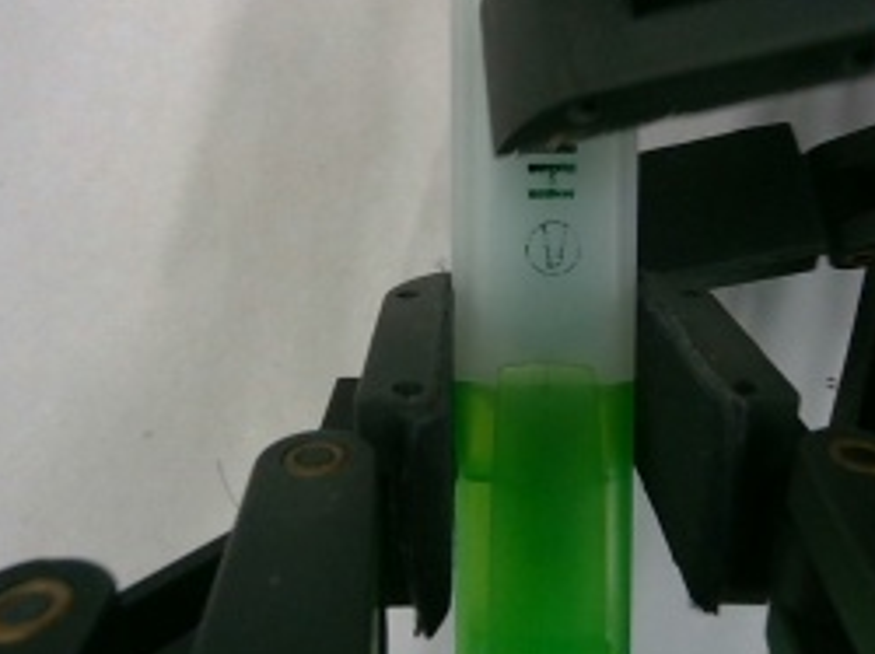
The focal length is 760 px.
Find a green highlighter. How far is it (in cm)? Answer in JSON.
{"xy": [544, 204], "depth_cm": 8.1}
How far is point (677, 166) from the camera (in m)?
0.12
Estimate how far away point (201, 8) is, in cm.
15.4
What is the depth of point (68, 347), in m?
0.15
